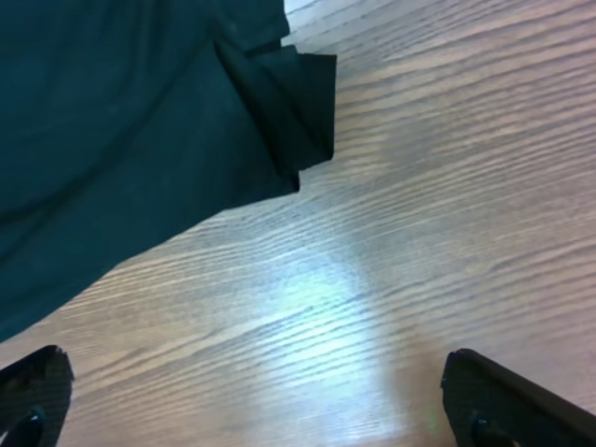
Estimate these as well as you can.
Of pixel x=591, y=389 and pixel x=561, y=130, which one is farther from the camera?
pixel x=591, y=389
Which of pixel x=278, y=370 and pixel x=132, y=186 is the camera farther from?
pixel x=278, y=370
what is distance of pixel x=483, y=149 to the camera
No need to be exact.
about 282 mm
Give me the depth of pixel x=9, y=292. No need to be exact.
about 320 mm
